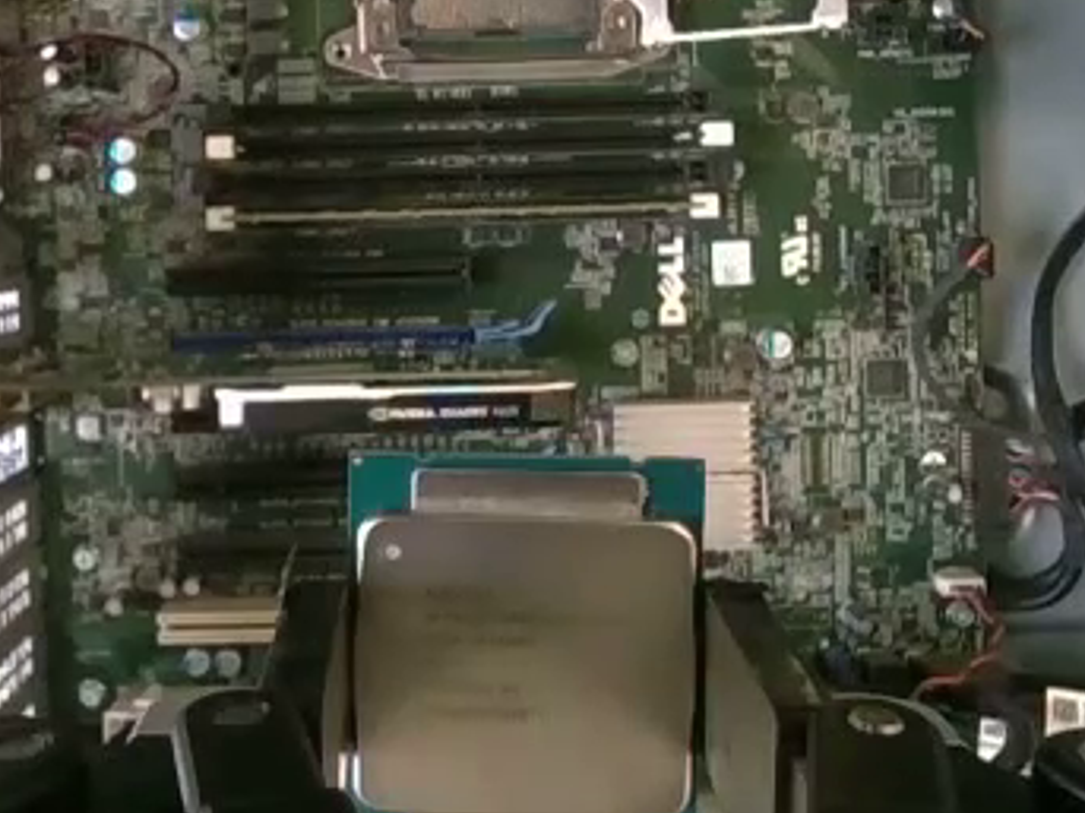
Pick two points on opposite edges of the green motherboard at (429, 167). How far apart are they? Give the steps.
Actual span ≈ 29.1 cm
Endpoints: (10, 196), (972, 131)
Span in pixels = √((972 - 10)² + (196 - 131)²) = 964 px
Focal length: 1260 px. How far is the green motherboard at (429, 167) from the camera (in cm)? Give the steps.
Depth = focal length · actual span / span in pixels = 1260 · 29.1 / 964 = 38.0 cm
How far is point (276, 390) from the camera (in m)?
0.308
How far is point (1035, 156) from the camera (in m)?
0.389
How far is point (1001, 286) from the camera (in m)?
0.388
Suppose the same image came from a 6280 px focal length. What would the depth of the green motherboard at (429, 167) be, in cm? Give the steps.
Depth = focal length · actual span / span in pixels = 6280 · 29.1 / 964 = 189.6 cm
